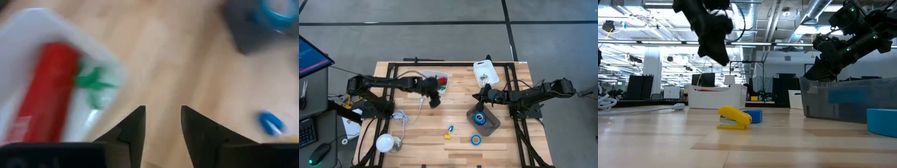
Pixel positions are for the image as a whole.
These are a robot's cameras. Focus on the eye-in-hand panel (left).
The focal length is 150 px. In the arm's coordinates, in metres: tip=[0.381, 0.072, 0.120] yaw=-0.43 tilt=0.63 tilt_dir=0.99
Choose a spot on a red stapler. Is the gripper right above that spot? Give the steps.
Red stapler: at (46, 95)
Where the gripper would land: (148, 121)
Error right in the picture ≈ -0.122 m
Error up in the picture ≈ 0.026 m
Picture right, in the arm's axes = (cos(yaw), sin(yaw)) = (cos(-0.43), sin(-0.43)) = (0.909, -0.417)
Picture up, in the arm's axes = (-sin(yaw), cos(yaw)) = (0.417, 0.909)
Move = error right * picture right + error up * picture up = -0.122 * (0.909, -0.417) + 0.026 * (0.417, 0.909) = (-0.100, 0.075) m
Target = tip + move = (0.381, 0.072) + (-0.100, 0.075) = (0.281, 0.147) m
Distance to move = sqrt((-0.100)^2 + 0.075^2) = 0.125 m
Lined up (within 0.02 m)? 0.125 >= 0.02, so no
